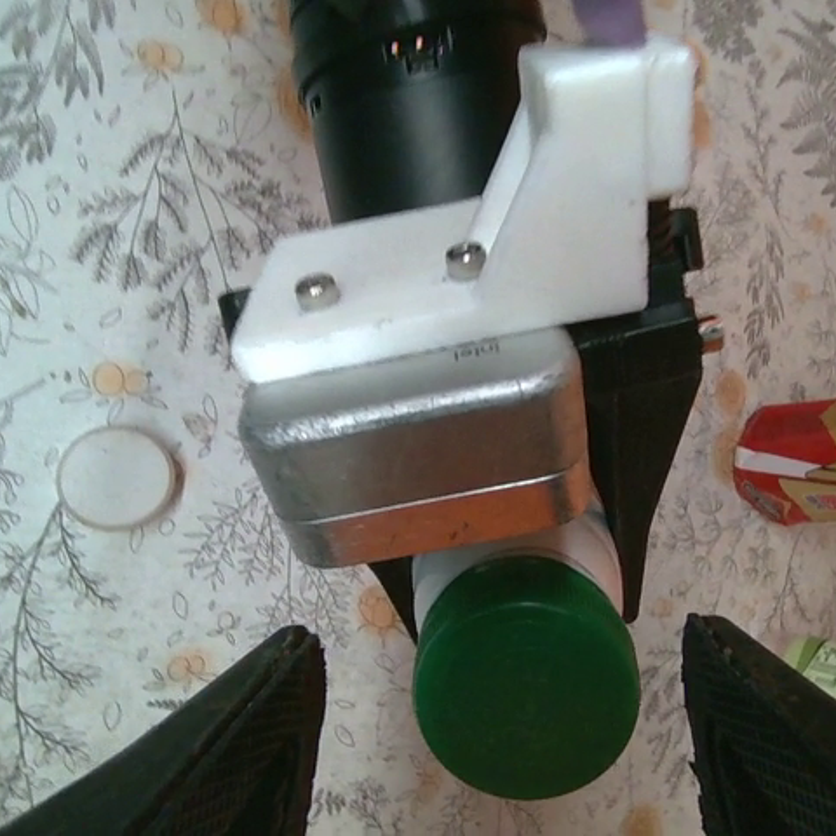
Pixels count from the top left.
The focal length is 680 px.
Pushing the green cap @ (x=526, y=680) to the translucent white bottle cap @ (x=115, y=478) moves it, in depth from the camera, farther
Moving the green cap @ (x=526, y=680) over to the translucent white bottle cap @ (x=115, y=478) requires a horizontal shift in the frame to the left.
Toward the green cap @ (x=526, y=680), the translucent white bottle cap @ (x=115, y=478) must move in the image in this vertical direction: down.
